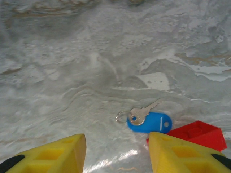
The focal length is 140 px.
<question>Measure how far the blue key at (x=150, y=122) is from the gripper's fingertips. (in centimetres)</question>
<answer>The distance from the fingertips to the blue key at (x=150, y=122) is 6.6 centimetres.</answer>
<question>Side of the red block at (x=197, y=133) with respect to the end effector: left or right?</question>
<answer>Aligning the TCP with the red block at (x=197, y=133) requires a shift to the right.</answer>
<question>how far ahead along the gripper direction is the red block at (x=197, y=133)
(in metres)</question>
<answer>Depth-wise, along the approach, the red block at (x=197, y=133) lies in front of the fingers by 0.030 metres.</answer>
